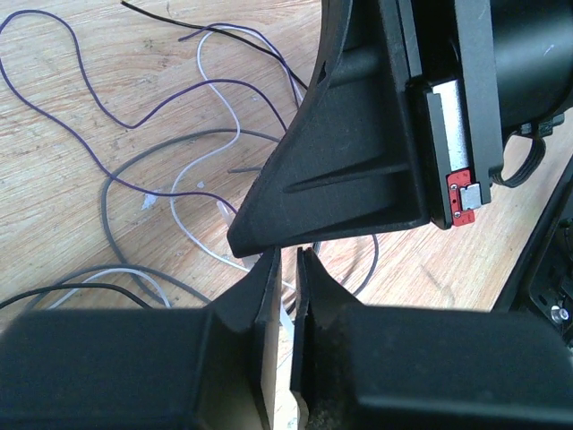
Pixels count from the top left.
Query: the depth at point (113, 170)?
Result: 228 millimetres.
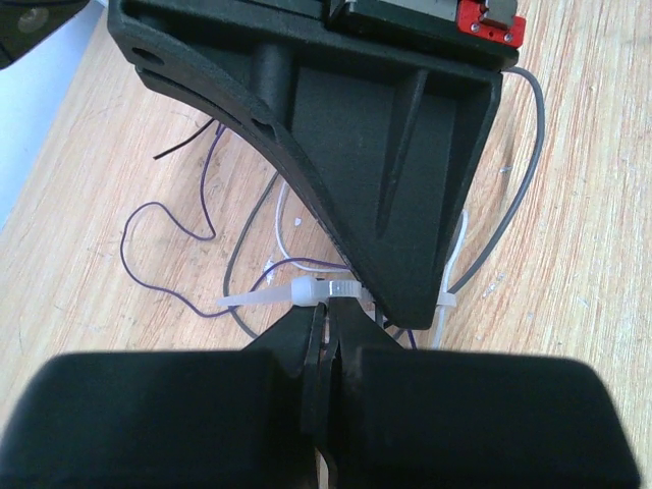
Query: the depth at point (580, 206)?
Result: 171 millimetres.
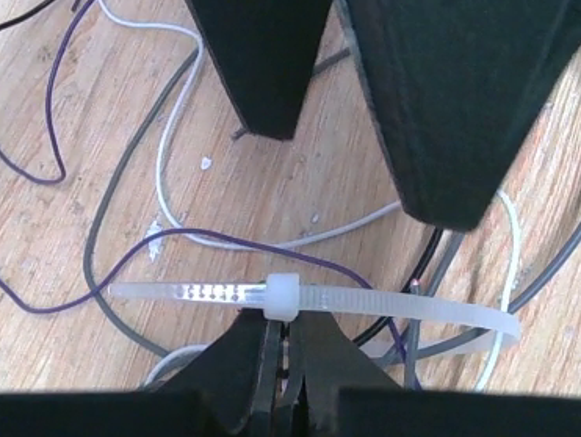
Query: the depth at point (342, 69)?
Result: 229 millimetres.
